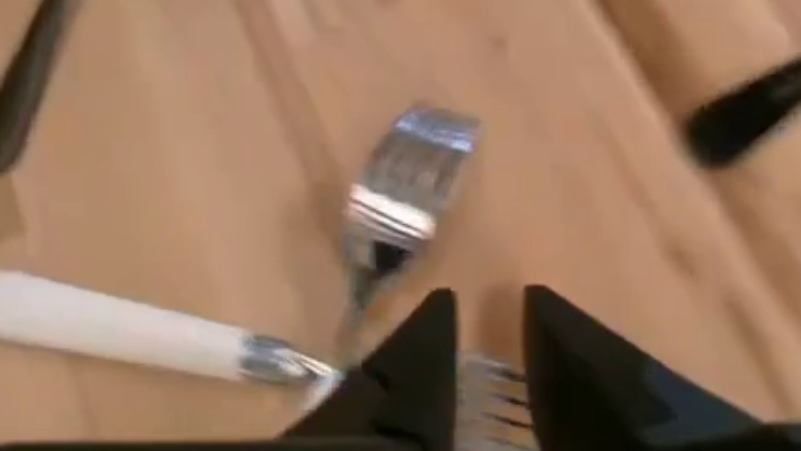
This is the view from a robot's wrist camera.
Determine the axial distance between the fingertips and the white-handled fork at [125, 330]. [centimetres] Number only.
4.8
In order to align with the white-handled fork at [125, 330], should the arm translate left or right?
left
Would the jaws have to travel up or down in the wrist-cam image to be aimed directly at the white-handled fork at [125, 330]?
down
